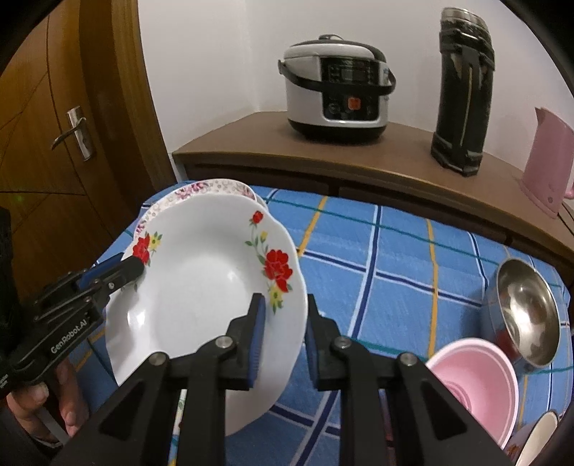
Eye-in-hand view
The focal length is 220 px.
The point at (x=111, y=332) appears at a camera distance of 12.7cm.
Of the point at (x=132, y=162) and the point at (x=267, y=78), the lower depth value goes to the point at (x=132, y=162).
The nearer to the camera, of the point at (x=126, y=153) and the point at (x=351, y=87), is the point at (x=351, y=87).
Between the point at (x=139, y=201) and the point at (x=128, y=252), the lens is nearest to the point at (x=128, y=252).
From the point at (x=351, y=87) to the point at (x=139, y=201) it is 56.0cm.
Straight-line distance, the point at (x=111, y=332) to the point at (x=132, y=162): 42.3cm.
A string stretched from the point at (x=128, y=252) to the point at (x=126, y=153) would measure 37.9cm.
